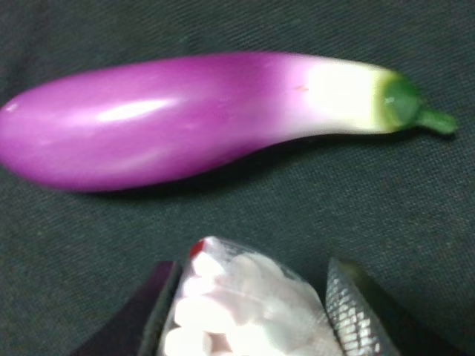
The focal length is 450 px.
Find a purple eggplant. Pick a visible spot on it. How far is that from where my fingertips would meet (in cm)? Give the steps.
Where the fingertips would meet: pixel (248, 291), depth ≈ 12.0 cm
Purple eggplant: pixel (128, 126), depth ≈ 17.3 cm
Ahead = object depth - fingertip depth = 17.3 - 12.0 = 5.3 cm
Right of the fingertips ≈ -4.5 cm
Down from the fingertips ≈ -5.0 cm
Total distance = √(ahead² + right² + down²) = √(5.3² + (-4.5)² + (-5.0)²) = 8.6 cm
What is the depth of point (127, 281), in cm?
22.7
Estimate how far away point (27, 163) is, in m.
0.19
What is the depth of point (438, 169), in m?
0.22
